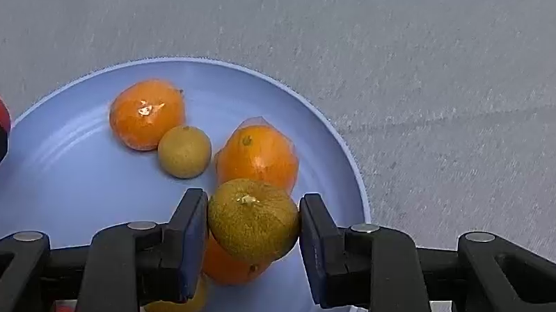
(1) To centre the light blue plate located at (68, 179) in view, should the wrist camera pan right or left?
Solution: Left
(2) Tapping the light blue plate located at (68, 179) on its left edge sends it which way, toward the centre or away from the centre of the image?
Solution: Toward the centre
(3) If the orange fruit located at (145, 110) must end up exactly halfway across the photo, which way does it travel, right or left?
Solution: Right
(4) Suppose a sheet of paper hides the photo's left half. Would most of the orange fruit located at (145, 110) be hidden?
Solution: Yes
